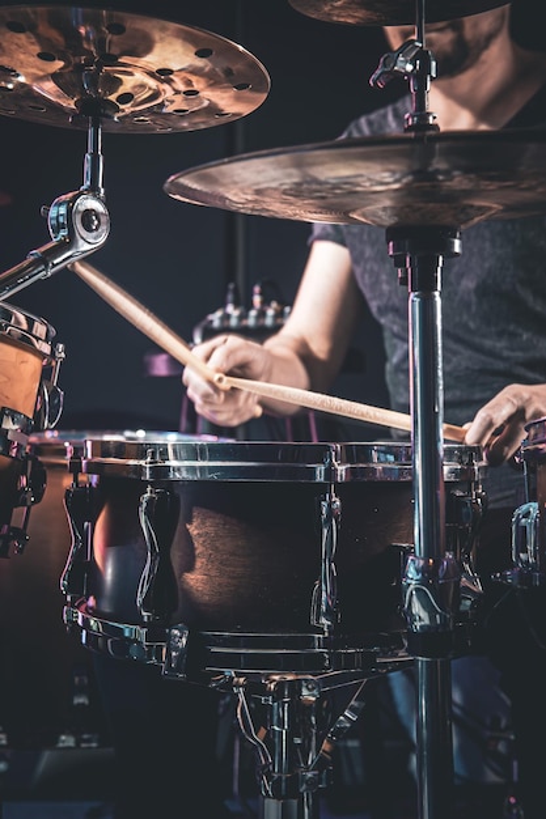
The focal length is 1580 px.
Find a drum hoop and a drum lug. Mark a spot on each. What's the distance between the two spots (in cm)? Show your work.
Drum hoop: pixel (262, 461), depth ≈ 141.3 cm
Drum lug: pixel (327, 567), depth ≈ 141.0 cm
Offset in the image plane ≈ 11.1 cm
Depth offset = 141.3 − 141.0 = 0.3 cm
Total distance = √(offset in the image plane² + depth offset²) = √(11.1² + 0.3²) = 11.1 cm
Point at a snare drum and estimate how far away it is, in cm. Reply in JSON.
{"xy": [244, 551], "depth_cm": 142.8}
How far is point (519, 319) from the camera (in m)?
1.912
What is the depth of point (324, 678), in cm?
143.4
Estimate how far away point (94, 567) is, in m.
1.531
